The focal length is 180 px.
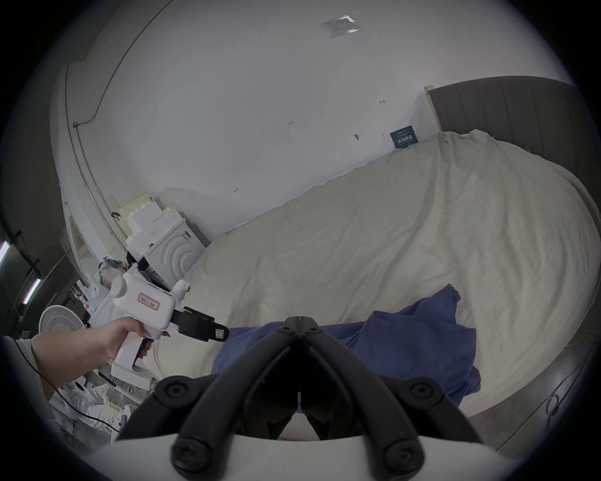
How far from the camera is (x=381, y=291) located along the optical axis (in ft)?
0.98

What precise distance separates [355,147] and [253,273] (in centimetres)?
100.6

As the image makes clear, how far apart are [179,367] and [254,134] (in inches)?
52.62

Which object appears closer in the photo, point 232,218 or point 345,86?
point 345,86

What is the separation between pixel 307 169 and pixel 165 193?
4.734 feet

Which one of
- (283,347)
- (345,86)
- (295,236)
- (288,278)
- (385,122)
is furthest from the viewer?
(385,122)

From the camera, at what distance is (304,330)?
0.09 metres

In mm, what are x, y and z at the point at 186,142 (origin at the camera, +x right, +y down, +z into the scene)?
(-944, -817, 1126)

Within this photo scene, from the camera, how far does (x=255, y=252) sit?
0.74m

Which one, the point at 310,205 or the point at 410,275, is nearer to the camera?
the point at 410,275

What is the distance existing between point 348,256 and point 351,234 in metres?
0.09

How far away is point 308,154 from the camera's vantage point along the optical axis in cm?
111.4

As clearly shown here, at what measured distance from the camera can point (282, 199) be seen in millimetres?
1323

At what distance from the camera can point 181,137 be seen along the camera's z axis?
3.617ft

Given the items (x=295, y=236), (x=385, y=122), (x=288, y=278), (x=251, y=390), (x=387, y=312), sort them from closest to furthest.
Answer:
(x=251, y=390), (x=387, y=312), (x=288, y=278), (x=295, y=236), (x=385, y=122)

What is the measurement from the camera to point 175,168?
1268 mm

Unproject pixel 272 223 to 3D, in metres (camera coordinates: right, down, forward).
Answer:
(-0.152, -0.090, 0.934)

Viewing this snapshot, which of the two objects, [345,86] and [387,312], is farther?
[345,86]

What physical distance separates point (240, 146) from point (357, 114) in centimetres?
83.2

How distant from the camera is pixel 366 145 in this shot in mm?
1020

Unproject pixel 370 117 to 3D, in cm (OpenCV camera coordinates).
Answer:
(45.2, -79.2, 91.2)

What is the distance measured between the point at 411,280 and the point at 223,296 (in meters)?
0.58

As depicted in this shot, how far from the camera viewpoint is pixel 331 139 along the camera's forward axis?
40.78 inches
